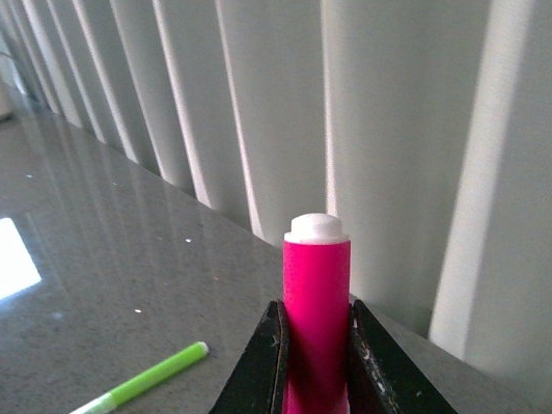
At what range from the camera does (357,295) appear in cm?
47.7

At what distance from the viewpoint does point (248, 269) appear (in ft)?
1.73

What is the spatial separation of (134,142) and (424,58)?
667 mm

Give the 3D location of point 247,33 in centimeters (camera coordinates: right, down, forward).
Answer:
(-2.9, -17.6, 42.6)

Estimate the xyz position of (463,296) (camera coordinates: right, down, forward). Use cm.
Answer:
(15.9, 7.6, 34.9)

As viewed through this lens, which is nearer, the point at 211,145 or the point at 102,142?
the point at 211,145

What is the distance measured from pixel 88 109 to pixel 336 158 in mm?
800

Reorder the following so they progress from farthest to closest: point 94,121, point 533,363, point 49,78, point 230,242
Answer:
point 49,78 > point 94,121 > point 230,242 > point 533,363

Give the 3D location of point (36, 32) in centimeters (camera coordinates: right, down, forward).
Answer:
(-58.6, -42.7, 101.1)

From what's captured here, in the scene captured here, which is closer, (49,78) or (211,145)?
(211,145)

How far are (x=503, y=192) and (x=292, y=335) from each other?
9.68 inches

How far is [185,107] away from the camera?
58.6cm

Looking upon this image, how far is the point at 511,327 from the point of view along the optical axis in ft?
1.15

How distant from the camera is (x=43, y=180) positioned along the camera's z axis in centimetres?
85.4

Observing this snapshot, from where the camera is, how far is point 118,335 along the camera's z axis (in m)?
0.45

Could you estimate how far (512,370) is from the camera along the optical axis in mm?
375

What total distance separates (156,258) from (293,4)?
14.30 inches

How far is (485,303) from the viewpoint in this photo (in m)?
0.34

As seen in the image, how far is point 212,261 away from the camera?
1.799 feet

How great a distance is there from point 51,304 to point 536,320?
52.6 cm

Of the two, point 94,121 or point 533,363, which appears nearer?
point 533,363

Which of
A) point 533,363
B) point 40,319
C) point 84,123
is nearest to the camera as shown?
point 533,363

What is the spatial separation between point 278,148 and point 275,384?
43.6cm
